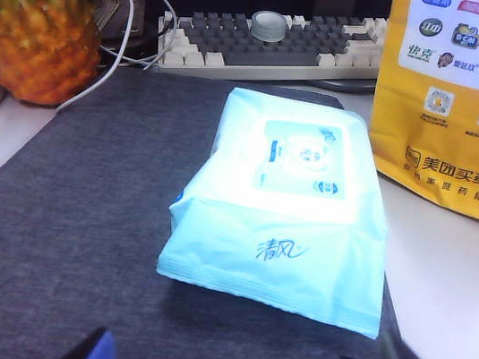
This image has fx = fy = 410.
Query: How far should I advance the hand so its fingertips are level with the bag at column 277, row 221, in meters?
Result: 0.12 meters
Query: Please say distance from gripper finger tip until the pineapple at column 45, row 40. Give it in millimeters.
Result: 386 millimeters
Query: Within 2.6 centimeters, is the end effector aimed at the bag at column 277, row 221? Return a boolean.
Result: false
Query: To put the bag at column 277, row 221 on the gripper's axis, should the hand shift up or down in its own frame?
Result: down
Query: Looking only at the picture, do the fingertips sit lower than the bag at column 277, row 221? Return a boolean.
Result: true
